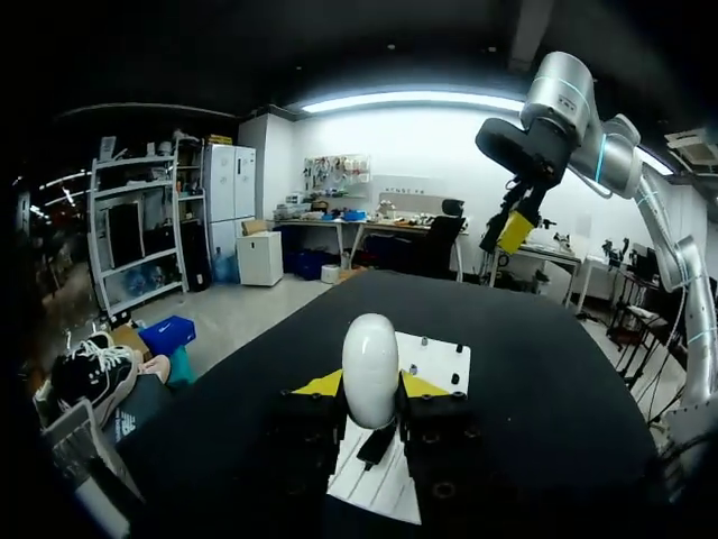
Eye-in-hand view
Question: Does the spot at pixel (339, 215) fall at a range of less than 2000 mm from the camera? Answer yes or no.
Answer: No.

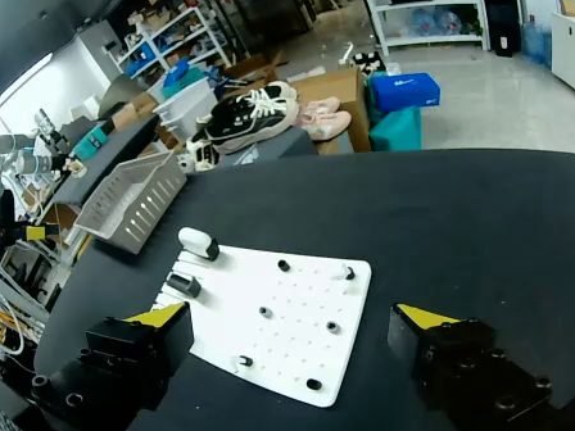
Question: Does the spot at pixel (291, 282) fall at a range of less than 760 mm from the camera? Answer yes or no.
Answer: Yes.

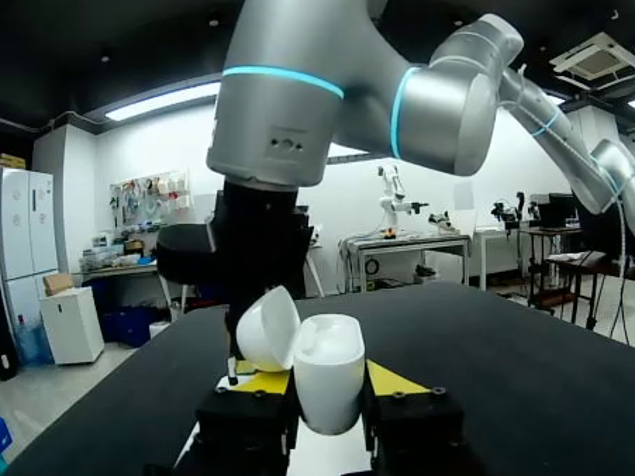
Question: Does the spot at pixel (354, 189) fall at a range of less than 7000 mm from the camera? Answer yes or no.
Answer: Yes.

